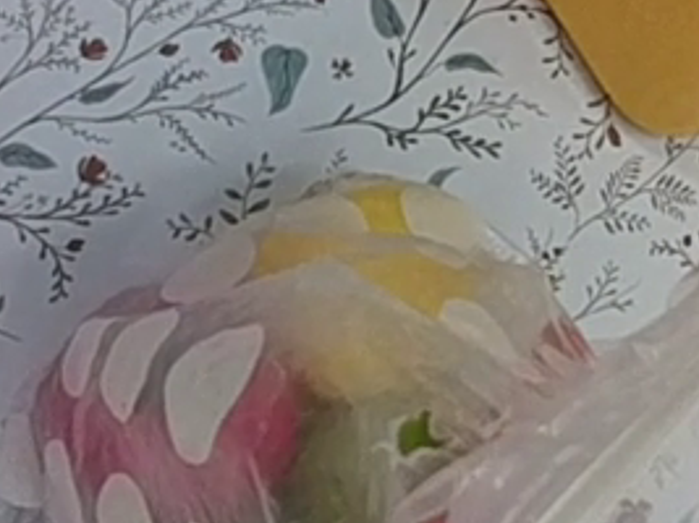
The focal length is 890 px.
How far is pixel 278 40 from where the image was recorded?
37.0 cm

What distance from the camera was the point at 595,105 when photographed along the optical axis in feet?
1.342

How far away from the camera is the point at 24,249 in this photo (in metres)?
0.312

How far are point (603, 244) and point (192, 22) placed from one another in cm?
20.3

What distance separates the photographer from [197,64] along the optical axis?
356 millimetres

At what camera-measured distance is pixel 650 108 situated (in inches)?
15.29

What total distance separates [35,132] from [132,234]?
56mm

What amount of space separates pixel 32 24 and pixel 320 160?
0.131 meters

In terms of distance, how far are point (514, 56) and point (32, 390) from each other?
25.8cm

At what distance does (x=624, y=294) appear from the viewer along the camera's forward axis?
380mm

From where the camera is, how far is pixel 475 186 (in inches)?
14.75

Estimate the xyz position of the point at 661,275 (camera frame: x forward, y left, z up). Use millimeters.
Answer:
(389, -141, -7)

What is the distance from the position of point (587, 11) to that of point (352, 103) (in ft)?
0.386

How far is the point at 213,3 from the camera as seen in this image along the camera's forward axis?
0.367 meters

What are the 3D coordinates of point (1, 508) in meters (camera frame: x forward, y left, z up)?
(0.280, 0.118, -0.083)

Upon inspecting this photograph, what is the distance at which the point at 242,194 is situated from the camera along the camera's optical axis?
34.3 centimetres

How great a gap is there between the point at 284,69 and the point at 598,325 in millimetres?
172

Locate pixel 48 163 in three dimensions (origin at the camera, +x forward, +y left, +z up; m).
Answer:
(0.324, 0.114, 0.036)
